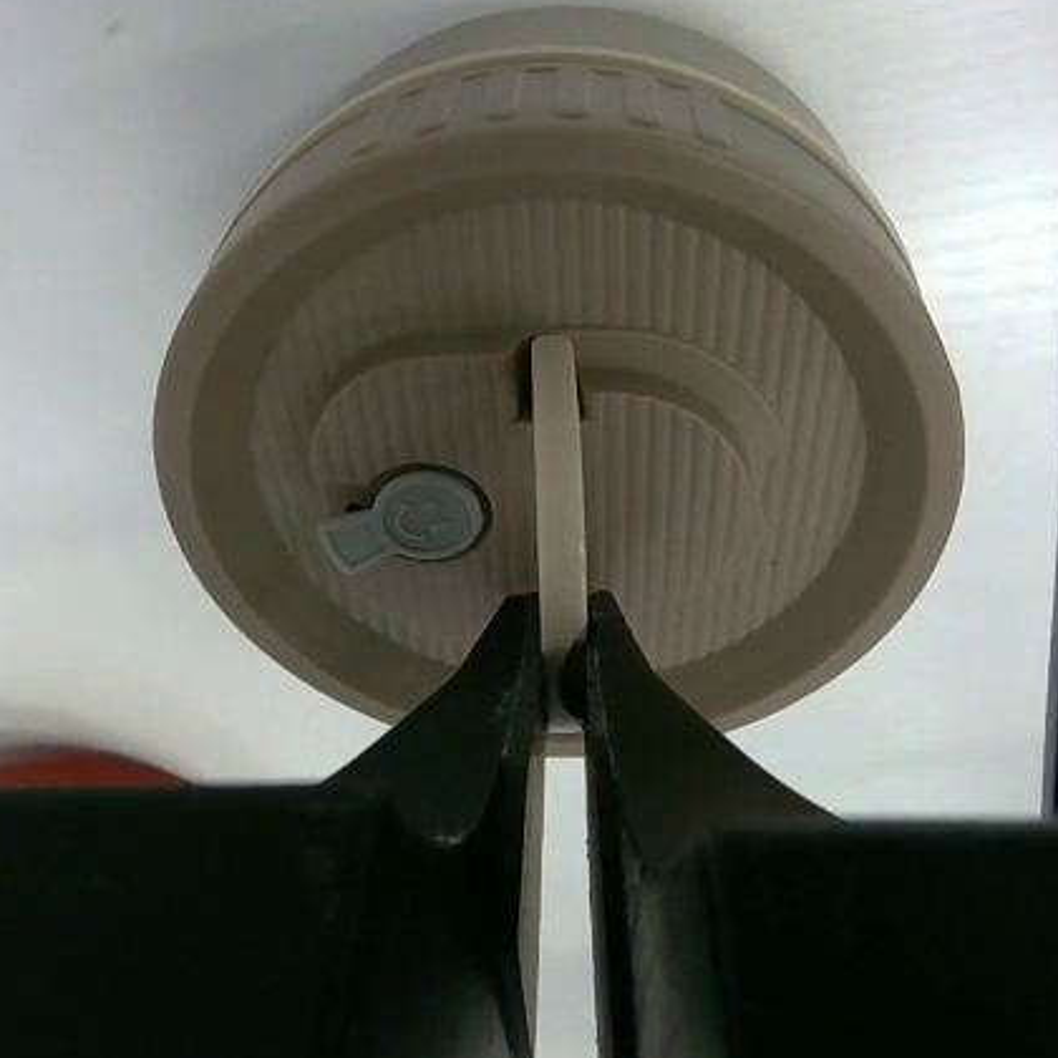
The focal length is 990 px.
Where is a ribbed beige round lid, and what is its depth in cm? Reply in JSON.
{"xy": [595, 177], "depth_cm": 11.5}
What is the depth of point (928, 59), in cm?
16.2
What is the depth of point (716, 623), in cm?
16.1
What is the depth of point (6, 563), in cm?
23.8
